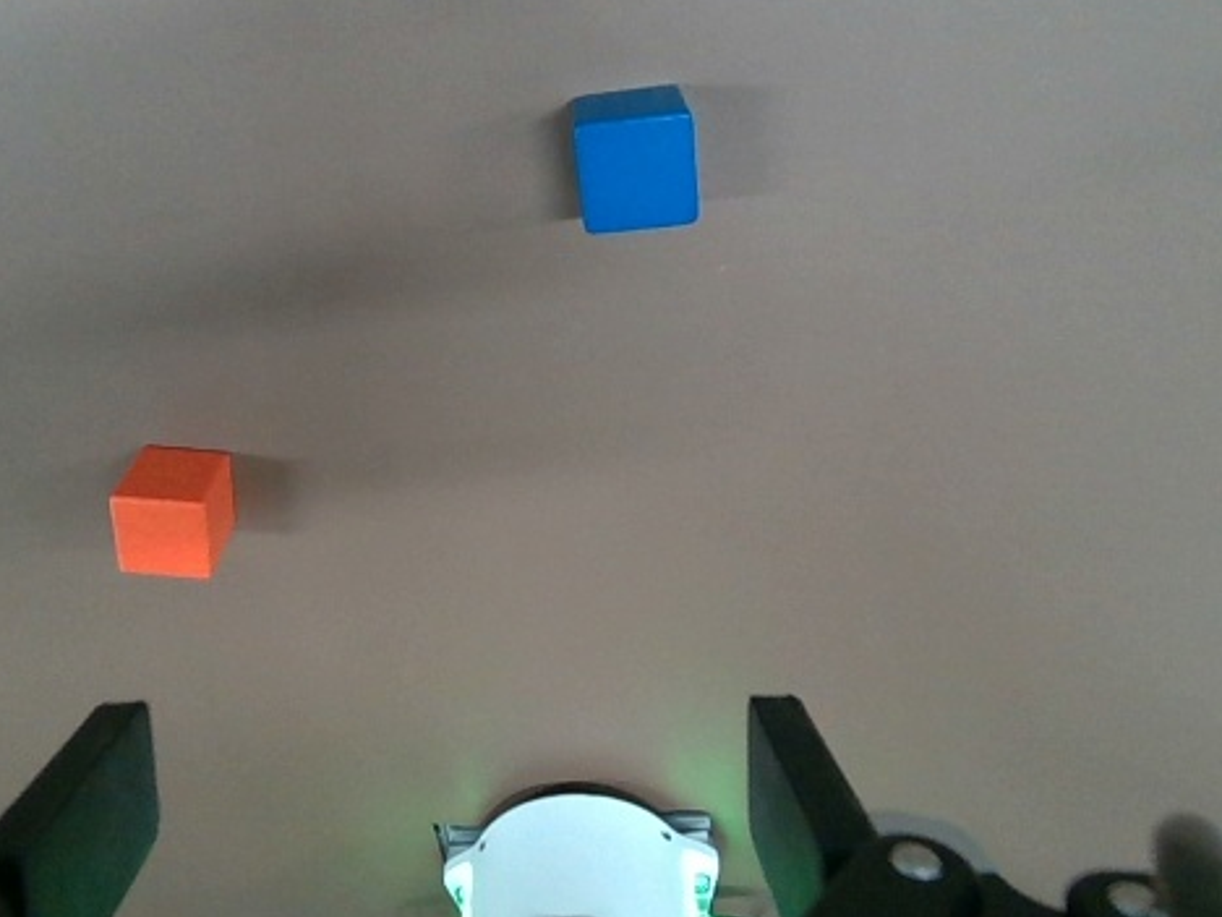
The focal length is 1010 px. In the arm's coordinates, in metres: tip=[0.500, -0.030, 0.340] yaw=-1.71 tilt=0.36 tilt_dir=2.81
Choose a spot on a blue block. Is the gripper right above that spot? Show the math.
Blue block: pixel (635, 134)
Going straight down, the gripper lands at: (536, 143)
Error right in the picture ≈ 0.043 m
Error up in the picture ≈ 0.017 m
Picture right, in the arm's axes = (cos(yaw), sin(yaw)) = (cos(-1.71), sin(-1.71)) = (-0.139, -0.990)
Picture up, in the arm's axes = (-sin(yaw), cos(yaw)) = (0.990, -0.139)
Move = error right · picture right + error up · picture up = 0.043 · (-0.139, -0.990) + 0.017 · (0.990, -0.139) = (0.011, -0.045) m
Target = tip + move = (0.500, -0.030) + (0.011, -0.045) = (0.511, -0.075) m
Length of the move = √(0.011² + (-0.045)²) = 0.046 m
Lined up (within 0.02 m)? 0.046 ≥ 0.02, so no
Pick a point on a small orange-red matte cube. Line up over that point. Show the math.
Small orange-red matte cube: pixel (173, 505)
Going straight down, the gripper lands at: (536, 143)
Error right in the picture ≈ -0.184 m
Error up in the picture ≈ -0.174 m
Picture right, in the arm's axes = (cos(yaw), sin(yaw)) = (cos(-1.71), sin(-1.71)) = (-0.139, -0.990)
Picture up, in the arm's axes = (-sin(yaw), cos(yaw)) = (0.990, -0.139)
Move = error right · picture right + error up · picture up = -0.184 · (-0.139, -0.990) + (-0.174) · (0.990, -0.139) = (-0.147, 0.206) m
Target = tip + move = (0.500, -0.030) + (-0.147, 0.206) = (0.353, 0.176) m
Length of the move = √((-0.147)² + 0.206²) = 0.253 m
Already lined up (within 0.02 m)? 0.253 ≥ 0.02, so no
